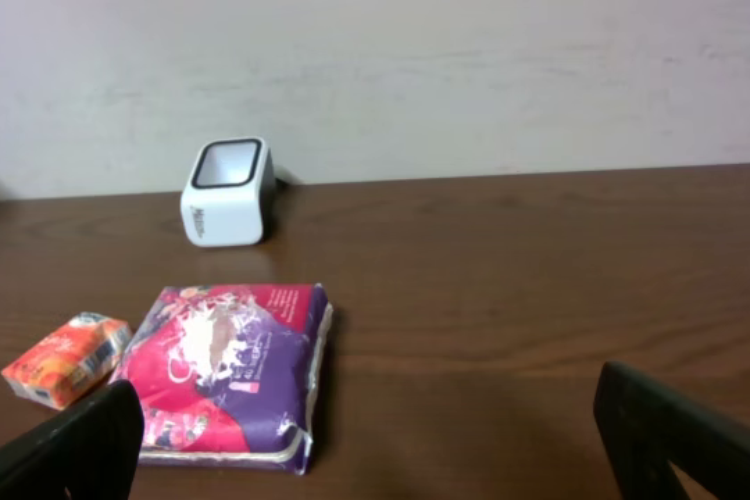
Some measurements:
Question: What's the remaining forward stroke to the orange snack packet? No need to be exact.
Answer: The orange snack packet is 7 inches ahead.

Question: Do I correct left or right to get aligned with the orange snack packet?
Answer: Left, as far as I can tell.

